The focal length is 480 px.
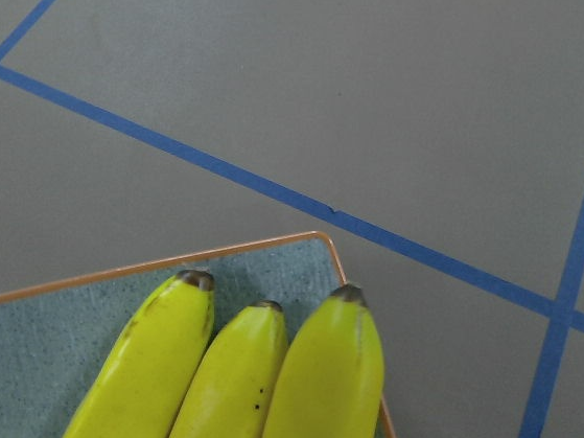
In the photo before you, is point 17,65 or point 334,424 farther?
point 17,65

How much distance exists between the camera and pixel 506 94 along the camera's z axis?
1.050 ft

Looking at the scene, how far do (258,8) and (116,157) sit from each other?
15.3 centimetres

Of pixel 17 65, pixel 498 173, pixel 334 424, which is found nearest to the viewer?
pixel 334 424

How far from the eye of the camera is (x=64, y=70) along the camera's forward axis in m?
0.337

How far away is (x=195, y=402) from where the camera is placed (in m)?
0.174

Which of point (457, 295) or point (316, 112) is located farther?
point (316, 112)

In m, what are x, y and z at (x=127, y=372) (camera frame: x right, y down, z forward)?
(-0.060, 0.057, 0.178)

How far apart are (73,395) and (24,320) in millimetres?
41

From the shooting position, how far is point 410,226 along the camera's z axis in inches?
11.27

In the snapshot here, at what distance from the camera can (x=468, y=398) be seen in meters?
0.250

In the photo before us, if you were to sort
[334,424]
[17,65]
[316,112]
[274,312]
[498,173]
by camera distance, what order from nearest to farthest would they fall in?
[334,424]
[274,312]
[498,173]
[316,112]
[17,65]

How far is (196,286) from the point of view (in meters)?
0.196

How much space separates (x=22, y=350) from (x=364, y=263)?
0.176 meters

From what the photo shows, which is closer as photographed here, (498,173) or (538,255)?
(538,255)

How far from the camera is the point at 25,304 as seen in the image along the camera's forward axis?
0.701 ft

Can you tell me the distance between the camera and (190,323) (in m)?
0.187

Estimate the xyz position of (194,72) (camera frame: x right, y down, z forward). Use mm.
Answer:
(-68, -102, 334)

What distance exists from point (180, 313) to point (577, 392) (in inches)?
8.01

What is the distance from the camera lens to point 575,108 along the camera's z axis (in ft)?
1.033

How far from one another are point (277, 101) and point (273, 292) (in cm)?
15.5

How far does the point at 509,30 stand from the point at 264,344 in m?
0.289

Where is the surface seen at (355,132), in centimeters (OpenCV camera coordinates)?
(4.1, -5.6, 31.2)
